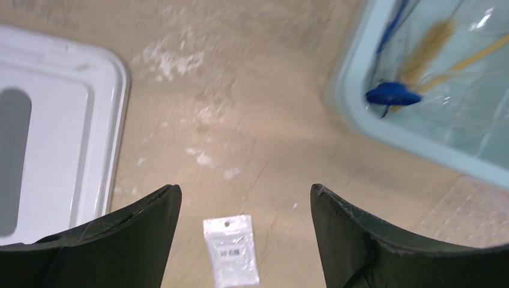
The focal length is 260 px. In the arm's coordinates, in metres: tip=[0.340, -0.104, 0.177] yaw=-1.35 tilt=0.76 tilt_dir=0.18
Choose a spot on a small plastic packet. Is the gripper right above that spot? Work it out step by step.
Small plastic packet: pixel (228, 230)
Going straight down, the gripper lands at: (246, 158)
Error right in the image ≈ -0.020 m
Error up in the image ≈ -0.090 m
Image right, in the arm's axes = (cos(yaw), sin(yaw)) = (cos(-1.35), sin(-1.35)) = (0.219, -0.976)
Image up, in the arm's axes = (-sin(yaw), cos(yaw)) = (0.976, 0.219)
Move = error right × image right + error up × image up = -0.020 × (0.219, -0.976) + (-0.090) × (0.976, 0.219) = (-0.092, 0.000) m
Target = tip + move = (0.340, -0.104) + (-0.092, 0.000) = (0.248, -0.104) m
Length of the move = √((-0.092)² + 0.000²) = 0.092 m
Lined up (within 0.02 m)? 0.092 ≥ 0.02, so no
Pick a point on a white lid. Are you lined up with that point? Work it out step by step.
White lid: pixel (69, 75)
Going straight down, the gripper lands at: (246, 158)
Error right in the image ≈ -0.191 m
Error up in the image ≈ 0.092 m
Image right, in the arm's axes = (cos(yaw), sin(yaw)) = (cos(-1.35), sin(-1.35)) = (0.219, -0.976)
Image up, in the arm's axes = (-sin(yaw), cos(yaw)) = (0.976, 0.219)
Move = error right × image right + error up × image up = -0.191 × (0.219, -0.976) + 0.092 × (0.976, 0.219) = (0.048, 0.207) m
Target = tip + move = (0.340, -0.104) + (0.048, 0.207) = (0.388, 0.103) m
Length of the move = √(0.048² + 0.207²) = 0.212 m
Lined up (within 0.02 m)? 0.212 ≥ 0.02, so no
